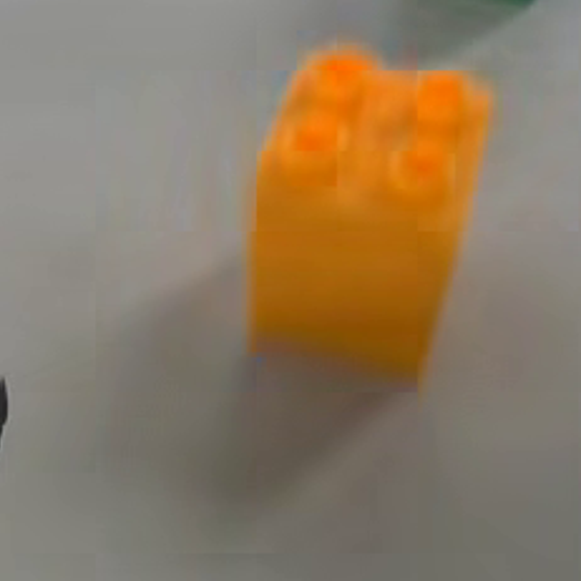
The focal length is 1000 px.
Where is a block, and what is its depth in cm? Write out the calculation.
Location: (370, 157)
Opposite edges: (324, 357), (392, 70)
Apparent size = √((392 - 324)² + (357 - 70)²) = 295 px
Actual size ≈ 4.8 cm
Distance = focal length × actual size / apparent size = 1000 × 4.8 / 295 = 16.3 cm
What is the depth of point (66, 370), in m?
0.167
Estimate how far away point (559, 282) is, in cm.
17.3
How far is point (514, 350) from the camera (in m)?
0.166
